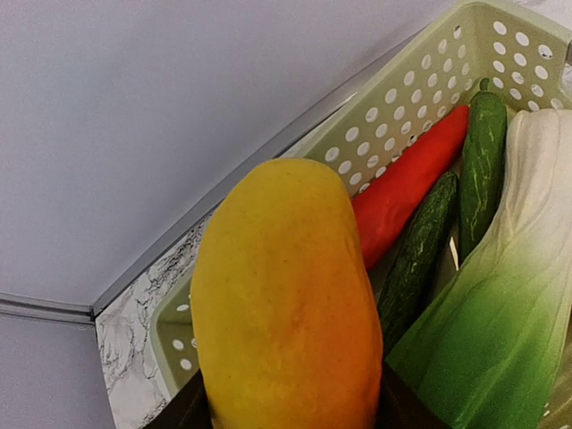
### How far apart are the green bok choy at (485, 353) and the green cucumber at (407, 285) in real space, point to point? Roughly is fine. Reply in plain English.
Around 7 cm.

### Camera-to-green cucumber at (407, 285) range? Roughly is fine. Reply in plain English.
About 15 cm from the camera.

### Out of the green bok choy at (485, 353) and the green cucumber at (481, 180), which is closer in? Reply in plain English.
Closer: the green bok choy

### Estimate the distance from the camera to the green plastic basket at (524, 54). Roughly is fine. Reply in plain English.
11 cm or so.

